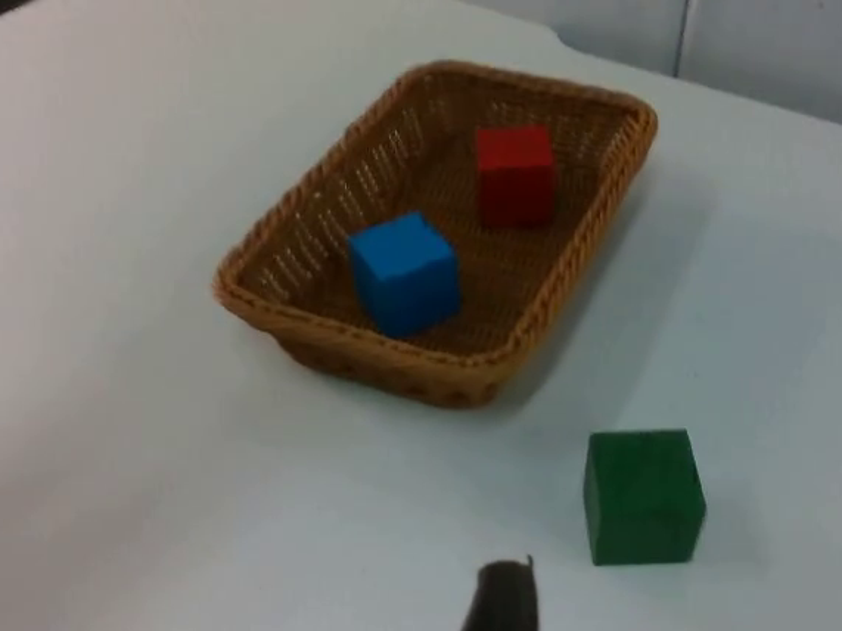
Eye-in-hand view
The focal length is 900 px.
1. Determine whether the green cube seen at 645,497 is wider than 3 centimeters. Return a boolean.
True
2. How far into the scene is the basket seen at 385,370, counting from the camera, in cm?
50.1 centimeters.
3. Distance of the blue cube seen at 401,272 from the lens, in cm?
51.9 centimeters.
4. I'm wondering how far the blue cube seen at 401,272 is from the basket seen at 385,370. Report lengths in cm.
6.1 centimeters.
